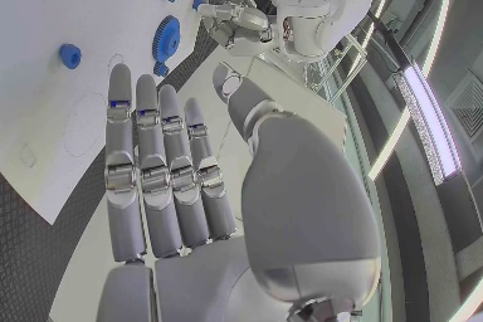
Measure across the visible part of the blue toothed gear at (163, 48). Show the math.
True size ≈ 7.9 cm
Edge pixels: (155, 73), (174, 16)
Size in pixels = √((174 − 155)² + (73 − 16)²) = 60 px
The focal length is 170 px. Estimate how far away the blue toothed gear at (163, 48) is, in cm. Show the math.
Depth = focal length × true size ÷ size in pixels = 170 × 7.9 ÷ 60 = 22.4 cm
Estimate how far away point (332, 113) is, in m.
1.22
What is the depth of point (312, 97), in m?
1.24
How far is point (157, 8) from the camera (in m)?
0.18
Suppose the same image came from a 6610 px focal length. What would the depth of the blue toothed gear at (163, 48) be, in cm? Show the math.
Depth = focal length × true size ÷ size in pixels = 6610 × 7.9 ÷ 60 = 870.3 cm
